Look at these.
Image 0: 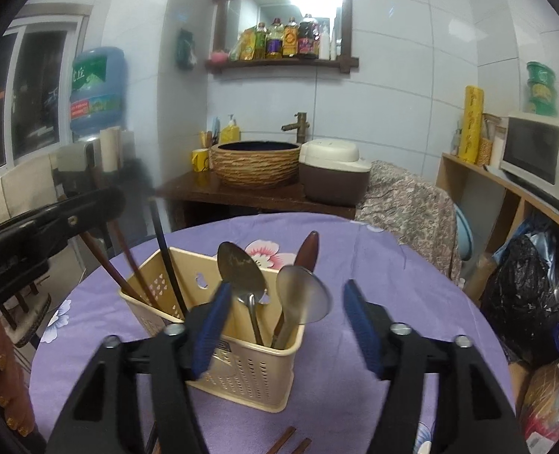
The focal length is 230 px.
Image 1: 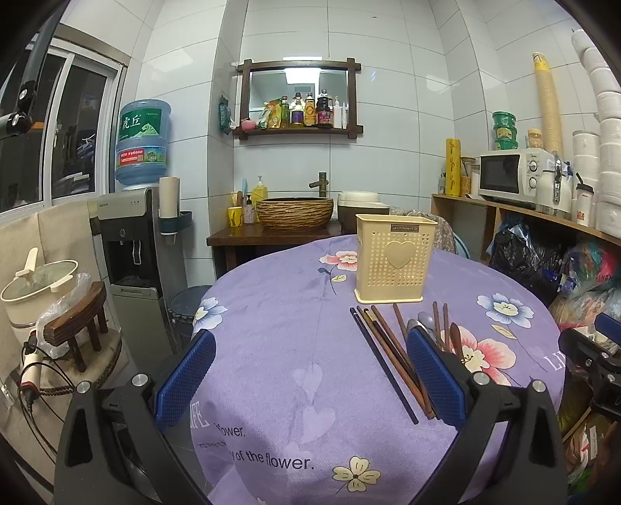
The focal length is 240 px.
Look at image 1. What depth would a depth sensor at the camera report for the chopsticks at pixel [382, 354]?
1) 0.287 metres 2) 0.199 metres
1
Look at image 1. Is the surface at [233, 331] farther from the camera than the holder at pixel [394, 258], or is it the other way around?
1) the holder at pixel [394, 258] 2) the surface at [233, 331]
1
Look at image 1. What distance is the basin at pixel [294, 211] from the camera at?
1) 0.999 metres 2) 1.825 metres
1
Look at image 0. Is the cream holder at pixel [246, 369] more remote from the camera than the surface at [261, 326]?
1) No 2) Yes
1
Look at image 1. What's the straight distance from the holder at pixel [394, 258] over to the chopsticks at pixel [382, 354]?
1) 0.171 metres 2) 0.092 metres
1
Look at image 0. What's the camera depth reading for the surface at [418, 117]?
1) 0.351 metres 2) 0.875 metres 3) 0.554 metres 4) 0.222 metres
2
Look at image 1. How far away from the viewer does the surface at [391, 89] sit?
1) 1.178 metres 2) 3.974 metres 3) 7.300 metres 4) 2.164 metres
1
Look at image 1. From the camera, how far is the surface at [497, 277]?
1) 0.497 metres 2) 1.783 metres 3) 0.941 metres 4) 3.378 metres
1
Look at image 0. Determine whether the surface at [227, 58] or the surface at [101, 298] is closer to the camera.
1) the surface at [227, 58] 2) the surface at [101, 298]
2
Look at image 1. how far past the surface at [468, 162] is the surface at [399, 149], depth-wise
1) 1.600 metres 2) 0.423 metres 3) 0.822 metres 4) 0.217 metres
4
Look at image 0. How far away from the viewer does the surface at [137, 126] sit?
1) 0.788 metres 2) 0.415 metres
1
